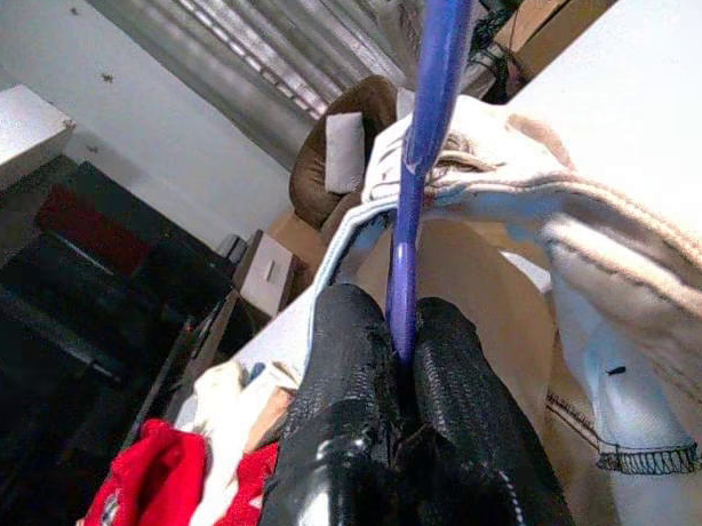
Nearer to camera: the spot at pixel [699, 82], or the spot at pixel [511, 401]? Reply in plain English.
The spot at pixel [511, 401] is in front.
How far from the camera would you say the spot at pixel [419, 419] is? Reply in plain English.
Its depth is about 7 cm.
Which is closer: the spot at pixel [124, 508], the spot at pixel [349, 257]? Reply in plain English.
Looks like the spot at pixel [349, 257].
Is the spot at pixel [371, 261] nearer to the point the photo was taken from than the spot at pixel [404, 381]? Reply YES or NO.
NO
